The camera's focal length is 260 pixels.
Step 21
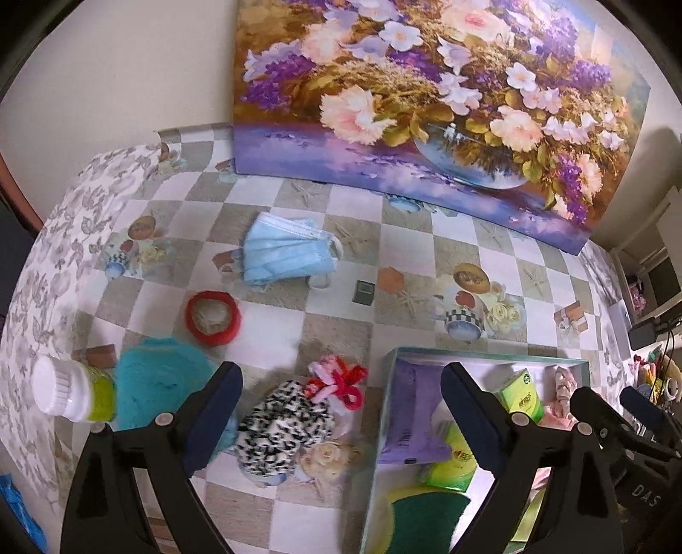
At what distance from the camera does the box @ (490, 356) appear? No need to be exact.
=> ~9 inches
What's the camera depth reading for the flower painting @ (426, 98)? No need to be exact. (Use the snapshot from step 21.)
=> ~9 inches
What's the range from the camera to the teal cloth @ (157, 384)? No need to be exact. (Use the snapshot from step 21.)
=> ~5 inches
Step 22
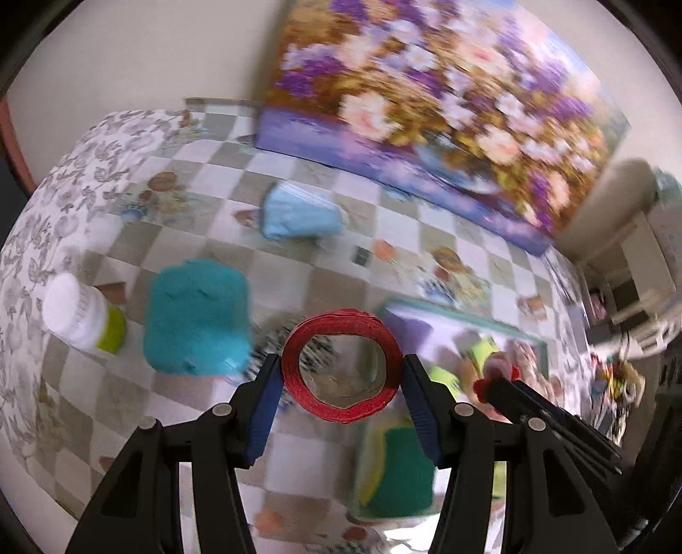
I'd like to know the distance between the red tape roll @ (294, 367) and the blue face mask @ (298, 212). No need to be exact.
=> ~9 inches
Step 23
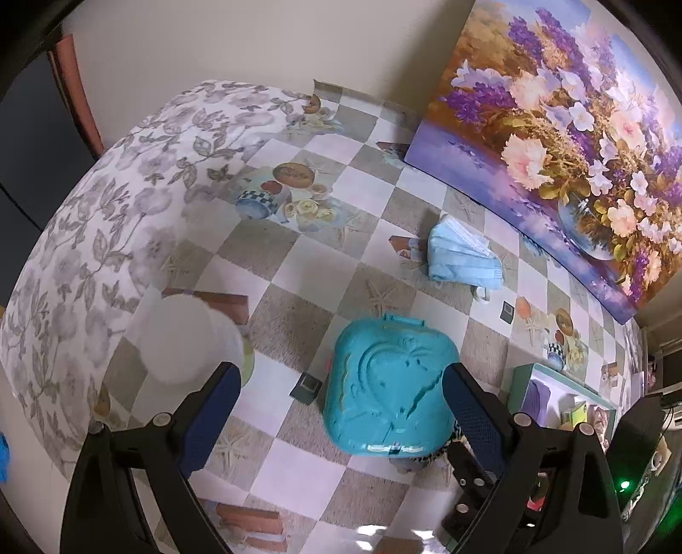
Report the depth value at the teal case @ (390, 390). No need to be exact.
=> ~5 inches
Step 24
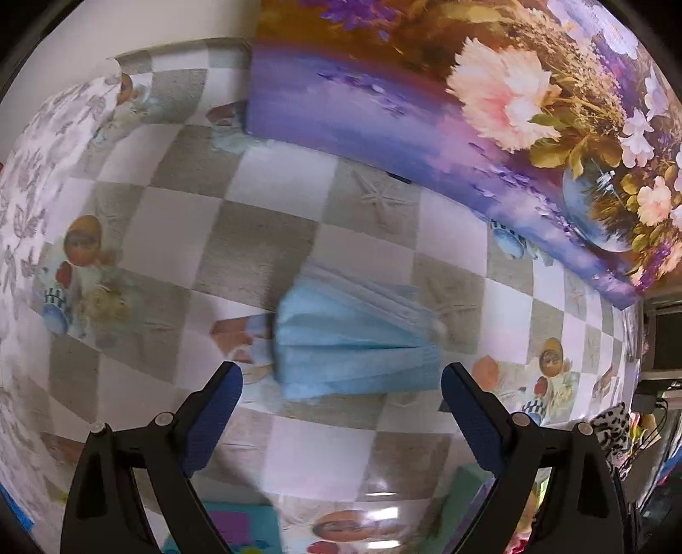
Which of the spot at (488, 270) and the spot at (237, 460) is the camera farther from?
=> the spot at (488, 270)
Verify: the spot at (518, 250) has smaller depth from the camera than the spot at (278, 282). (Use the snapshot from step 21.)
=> no
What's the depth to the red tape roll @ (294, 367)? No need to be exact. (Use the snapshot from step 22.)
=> ~4 inches
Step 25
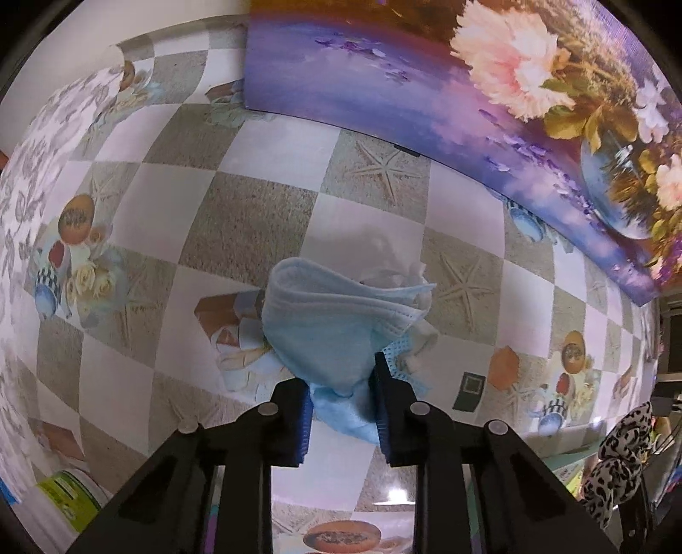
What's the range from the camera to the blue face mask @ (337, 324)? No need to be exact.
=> ~4 inches
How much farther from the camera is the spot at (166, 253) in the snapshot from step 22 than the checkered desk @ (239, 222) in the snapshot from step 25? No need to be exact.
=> 5 inches
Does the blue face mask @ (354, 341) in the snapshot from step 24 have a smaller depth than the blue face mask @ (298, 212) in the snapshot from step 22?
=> yes
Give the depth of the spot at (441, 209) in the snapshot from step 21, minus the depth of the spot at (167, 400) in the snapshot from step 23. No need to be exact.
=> 6 inches
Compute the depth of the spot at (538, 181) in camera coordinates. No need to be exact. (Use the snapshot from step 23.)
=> ~10 inches
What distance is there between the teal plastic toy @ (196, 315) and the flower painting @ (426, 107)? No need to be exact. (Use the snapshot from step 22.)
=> ~15 inches
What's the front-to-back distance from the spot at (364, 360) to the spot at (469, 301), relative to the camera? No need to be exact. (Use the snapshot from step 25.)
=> ~2 inches
